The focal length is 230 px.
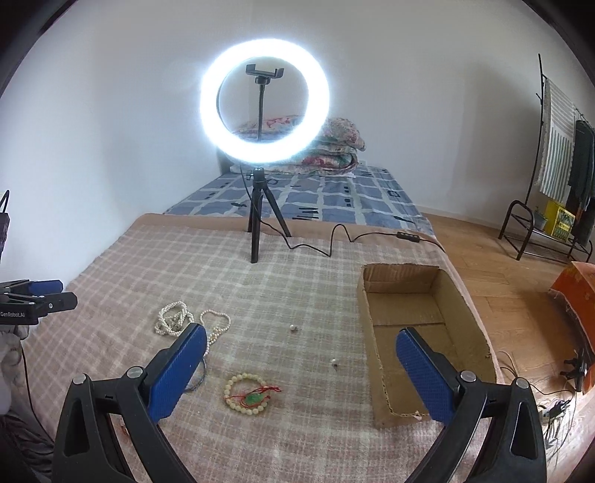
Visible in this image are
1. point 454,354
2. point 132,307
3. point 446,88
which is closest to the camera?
point 454,354

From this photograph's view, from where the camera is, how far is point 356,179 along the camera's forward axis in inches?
46.46

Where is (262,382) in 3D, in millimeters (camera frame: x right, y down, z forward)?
(-49, 165, 270)

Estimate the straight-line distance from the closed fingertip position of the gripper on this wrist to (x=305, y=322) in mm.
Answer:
242

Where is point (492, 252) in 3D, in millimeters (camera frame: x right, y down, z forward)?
(1363, -39, 1191)

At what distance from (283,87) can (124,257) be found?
151.4 cm

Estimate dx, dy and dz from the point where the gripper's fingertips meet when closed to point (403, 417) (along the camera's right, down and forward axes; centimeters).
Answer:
(10.6, 12.8, 4.7)

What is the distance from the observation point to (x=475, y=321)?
0.266 meters

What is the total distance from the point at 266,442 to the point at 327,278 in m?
0.325

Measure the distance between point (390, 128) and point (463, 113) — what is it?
0.645 metres

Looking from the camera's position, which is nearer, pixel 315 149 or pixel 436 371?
pixel 436 371

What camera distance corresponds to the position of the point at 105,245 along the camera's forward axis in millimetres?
521

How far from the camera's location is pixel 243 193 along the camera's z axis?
3.002 ft

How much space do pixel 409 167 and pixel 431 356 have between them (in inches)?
69.81

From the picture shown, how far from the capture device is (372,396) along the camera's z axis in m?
0.247

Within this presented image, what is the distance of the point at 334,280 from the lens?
0.452m

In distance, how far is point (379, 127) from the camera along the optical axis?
1.373 metres

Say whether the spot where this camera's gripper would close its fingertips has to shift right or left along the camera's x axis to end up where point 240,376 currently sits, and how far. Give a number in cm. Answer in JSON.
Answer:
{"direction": "left", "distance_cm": 8.1}

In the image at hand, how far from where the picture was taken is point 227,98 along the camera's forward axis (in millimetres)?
1075

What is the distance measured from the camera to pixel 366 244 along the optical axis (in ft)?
1.855

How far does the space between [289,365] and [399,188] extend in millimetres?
1091

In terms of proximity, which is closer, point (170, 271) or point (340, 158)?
point (170, 271)

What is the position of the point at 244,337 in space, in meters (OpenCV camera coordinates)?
(-0.085, 0.122, 0.333)

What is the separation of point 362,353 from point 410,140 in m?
1.626

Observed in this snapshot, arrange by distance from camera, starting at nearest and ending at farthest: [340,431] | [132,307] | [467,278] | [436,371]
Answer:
[436,371], [340,431], [132,307], [467,278]

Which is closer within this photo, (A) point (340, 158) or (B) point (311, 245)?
(B) point (311, 245)

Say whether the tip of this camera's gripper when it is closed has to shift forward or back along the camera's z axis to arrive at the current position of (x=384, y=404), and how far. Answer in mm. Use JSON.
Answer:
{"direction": "forward", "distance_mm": 68}
